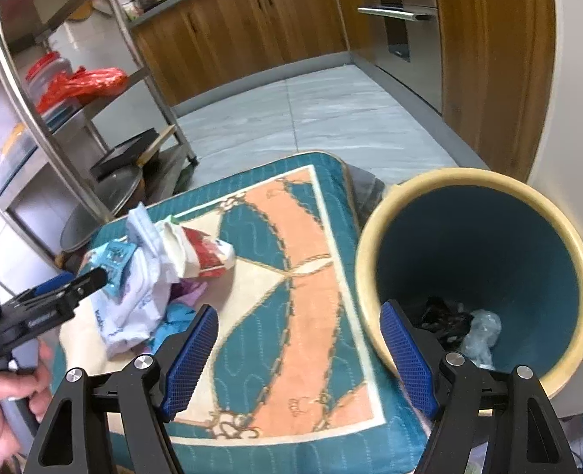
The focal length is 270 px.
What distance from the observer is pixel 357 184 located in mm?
432

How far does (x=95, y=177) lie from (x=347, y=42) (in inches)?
59.62

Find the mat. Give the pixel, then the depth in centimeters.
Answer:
[300,299], 25.3 centimeters

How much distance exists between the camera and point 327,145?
0.83 meters

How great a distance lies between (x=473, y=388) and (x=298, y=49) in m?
1.71

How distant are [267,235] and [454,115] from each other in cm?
57.9

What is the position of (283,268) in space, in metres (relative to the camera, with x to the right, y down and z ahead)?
(-0.009, 0.034, 0.283)

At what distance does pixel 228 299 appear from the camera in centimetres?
28.0

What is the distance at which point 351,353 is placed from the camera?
0.664 feet

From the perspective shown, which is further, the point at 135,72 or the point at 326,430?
the point at 135,72

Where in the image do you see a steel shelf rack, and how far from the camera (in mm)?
(76, 175), 390 mm

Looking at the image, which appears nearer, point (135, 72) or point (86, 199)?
point (86, 199)

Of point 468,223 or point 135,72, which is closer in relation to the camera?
point 468,223

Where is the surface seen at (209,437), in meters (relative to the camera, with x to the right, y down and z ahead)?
(-0.076, 0.181, 0.182)

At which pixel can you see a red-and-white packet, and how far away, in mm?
[209,251], 285 mm

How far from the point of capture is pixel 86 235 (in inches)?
20.05

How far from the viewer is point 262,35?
1.22 metres

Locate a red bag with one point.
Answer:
[80,83]

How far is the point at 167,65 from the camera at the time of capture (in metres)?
1.28

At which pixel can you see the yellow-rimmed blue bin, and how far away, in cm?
[482,273], 31.7 cm

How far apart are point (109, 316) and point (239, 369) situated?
19.9 cm

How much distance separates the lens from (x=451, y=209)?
0.28 m
